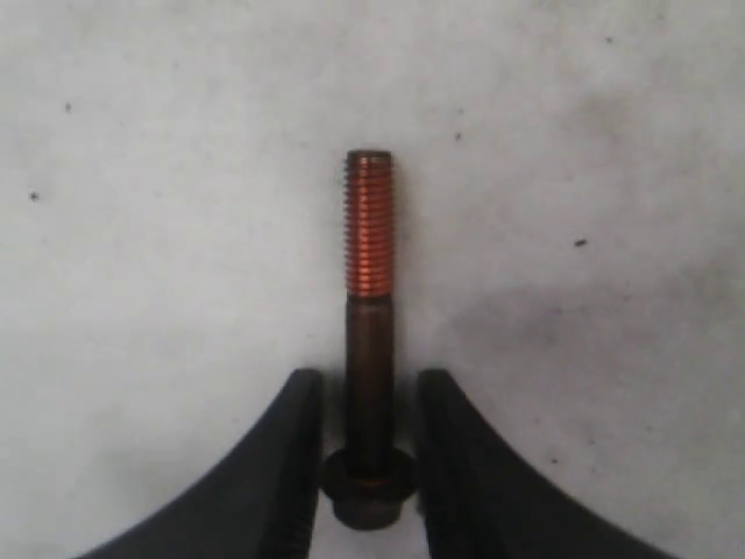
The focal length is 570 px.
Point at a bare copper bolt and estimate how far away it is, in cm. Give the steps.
Location: (368, 476)
Opposite edges: (369, 150), (369, 529)
Size in the image = 529 − 150 = 379 px
True size ≈ 7.2 cm
Depth = focal length × true size / size in the image = 570 × 7.2 / 379 = 10.8 cm
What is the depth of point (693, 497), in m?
0.126
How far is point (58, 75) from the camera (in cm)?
10.7
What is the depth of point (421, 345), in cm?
11.9
